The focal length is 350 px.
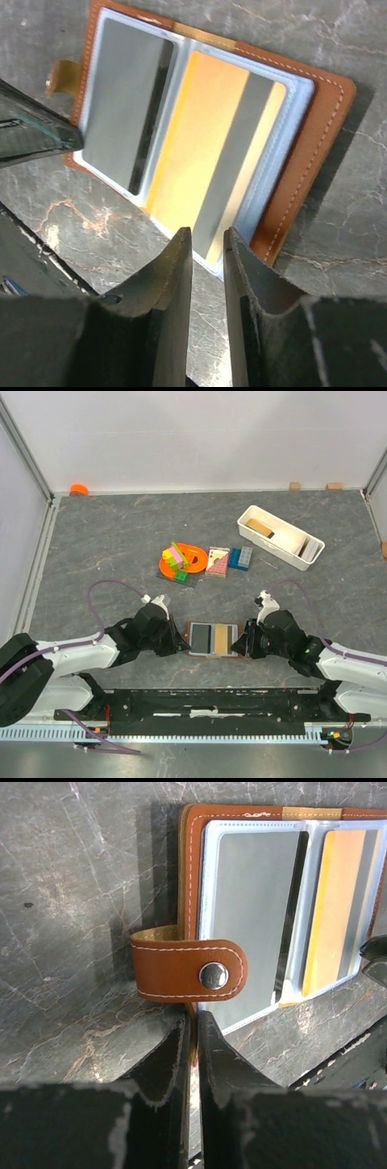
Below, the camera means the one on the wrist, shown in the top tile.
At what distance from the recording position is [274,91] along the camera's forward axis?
13.5cm

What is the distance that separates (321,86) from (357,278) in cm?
7.7

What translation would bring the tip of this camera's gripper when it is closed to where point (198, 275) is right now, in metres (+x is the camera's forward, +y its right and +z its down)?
(0.042, -0.003, 0.028)

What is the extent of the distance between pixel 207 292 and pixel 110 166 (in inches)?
3.61

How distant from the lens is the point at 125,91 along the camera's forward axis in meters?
0.190

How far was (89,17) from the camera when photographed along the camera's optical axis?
20.4 centimetres

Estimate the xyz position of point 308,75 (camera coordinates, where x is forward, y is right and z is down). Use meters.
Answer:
(0.131, 0.044, -0.045)

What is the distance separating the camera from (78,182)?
25.1cm

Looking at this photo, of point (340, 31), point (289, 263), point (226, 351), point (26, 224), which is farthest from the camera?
point (26, 224)

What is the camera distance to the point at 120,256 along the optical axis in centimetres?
23.3

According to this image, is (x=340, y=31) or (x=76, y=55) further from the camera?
(x=76, y=55)

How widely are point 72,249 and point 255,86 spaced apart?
7.58 inches

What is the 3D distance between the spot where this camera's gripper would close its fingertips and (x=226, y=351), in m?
0.077

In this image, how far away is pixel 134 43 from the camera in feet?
0.595

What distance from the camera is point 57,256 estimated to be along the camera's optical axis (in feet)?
0.933

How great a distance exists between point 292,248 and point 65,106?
187 mm

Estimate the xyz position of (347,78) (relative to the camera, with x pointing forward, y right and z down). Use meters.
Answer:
(0.124, 0.056, -0.042)

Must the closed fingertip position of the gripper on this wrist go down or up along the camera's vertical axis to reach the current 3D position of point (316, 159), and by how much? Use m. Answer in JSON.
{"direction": "up", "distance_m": 0.030}

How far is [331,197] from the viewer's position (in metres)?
0.140

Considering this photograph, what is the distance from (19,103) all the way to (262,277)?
177mm

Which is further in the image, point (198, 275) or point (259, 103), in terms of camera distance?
point (198, 275)

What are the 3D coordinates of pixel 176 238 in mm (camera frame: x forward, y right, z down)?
(129, -6, 16)

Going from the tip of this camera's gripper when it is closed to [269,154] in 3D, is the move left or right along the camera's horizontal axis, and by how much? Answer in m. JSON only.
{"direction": "right", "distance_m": 0.025}

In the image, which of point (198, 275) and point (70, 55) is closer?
point (198, 275)

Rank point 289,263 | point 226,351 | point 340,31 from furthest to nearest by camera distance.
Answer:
point 226,351 > point 289,263 > point 340,31

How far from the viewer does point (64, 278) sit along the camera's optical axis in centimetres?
28.1
